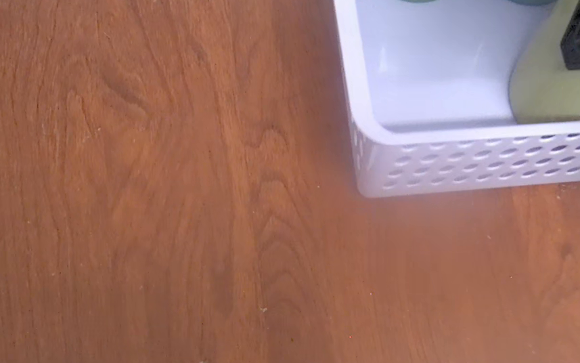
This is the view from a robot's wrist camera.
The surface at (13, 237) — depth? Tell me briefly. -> Somewhere near 11.0 in.
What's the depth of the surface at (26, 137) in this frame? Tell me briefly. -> 12.0 in or so.
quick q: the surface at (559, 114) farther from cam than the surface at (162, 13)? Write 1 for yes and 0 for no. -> 0
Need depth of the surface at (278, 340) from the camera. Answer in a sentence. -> It's 10.0 in away.
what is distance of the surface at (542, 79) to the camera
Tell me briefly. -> Approximately 10.9 in.
